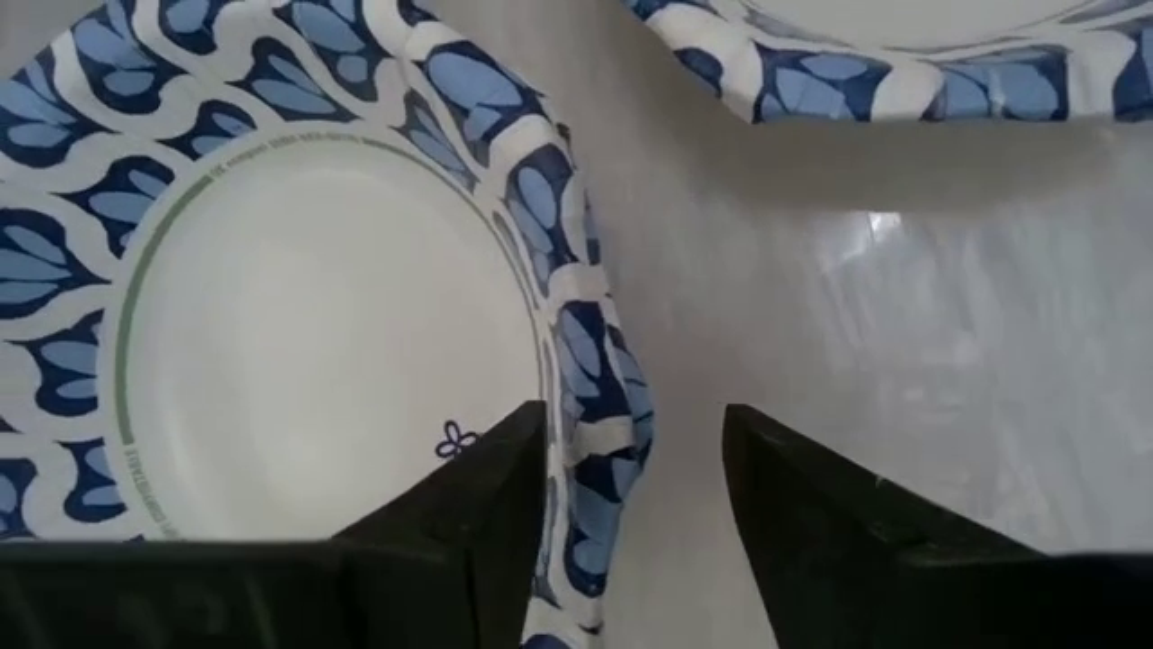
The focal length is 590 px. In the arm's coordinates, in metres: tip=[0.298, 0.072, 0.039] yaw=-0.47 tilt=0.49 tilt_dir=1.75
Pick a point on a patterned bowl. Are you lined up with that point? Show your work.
Patterned bowl: pixel (1067, 80)
Going straight down, the gripper lands at: (634, 426)
Error right in the picture ≈ 0.067 m
Error up in the picture ≈ 0.055 m
Picture right, in the arm's axes = (cos(yaw), sin(yaw)) = (cos(-0.47), sin(-0.47)) = (0.892, -0.453)
Picture up, in the arm's axes = (-sin(yaw), cos(yaw)) = (0.453, 0.892)
Move = error right · picture right + error up · picture up = 0.067 · (0.892, -0.453) + 0.055 · (0.453, 0.892) = (0.085, 0.019) m
Target = tip + move = (0.298, 0.072) + (0.085, 0.019) = (0.383, 0.091) m
Distance to move = √(0.085² + 0.019²) = 0.087 m
Lined up (within 0.02 m)? 0.087 ≥ 0.02, so no
